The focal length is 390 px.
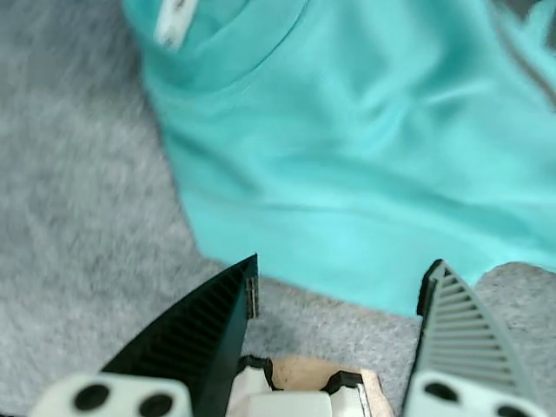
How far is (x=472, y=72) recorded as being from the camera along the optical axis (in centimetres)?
14.6

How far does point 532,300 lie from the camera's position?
19.8 cm

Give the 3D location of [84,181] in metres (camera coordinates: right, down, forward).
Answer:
(-0.083, -0.012, 0.171)

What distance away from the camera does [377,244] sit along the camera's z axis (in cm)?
18.0

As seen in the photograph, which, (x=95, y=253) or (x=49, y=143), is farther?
(x=95, y=253)

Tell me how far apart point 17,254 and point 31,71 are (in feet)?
0.289

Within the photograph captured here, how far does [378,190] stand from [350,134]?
28mm

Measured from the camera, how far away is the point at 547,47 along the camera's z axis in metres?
0.142

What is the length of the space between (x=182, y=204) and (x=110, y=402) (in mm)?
112

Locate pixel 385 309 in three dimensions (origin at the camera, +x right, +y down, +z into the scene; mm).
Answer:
(55, 51, 200)

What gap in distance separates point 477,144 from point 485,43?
0.124 feet

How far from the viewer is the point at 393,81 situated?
149 mm

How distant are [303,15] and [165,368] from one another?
4.82 inches

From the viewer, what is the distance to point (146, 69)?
0.490 feet

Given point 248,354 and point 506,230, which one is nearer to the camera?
point 506,230

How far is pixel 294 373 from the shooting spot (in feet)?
0.732

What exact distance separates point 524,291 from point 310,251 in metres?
0.109

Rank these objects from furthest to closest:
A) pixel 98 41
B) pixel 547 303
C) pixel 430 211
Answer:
1. pixel 547 303
2. pixel 430 211
3. pixel 98 41

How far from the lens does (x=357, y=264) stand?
0.186 m

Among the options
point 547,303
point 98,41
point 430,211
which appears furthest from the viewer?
point 547,303

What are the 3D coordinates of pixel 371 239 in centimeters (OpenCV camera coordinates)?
(4.3, 1.4, 17.9)

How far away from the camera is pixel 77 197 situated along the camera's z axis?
0.572ft
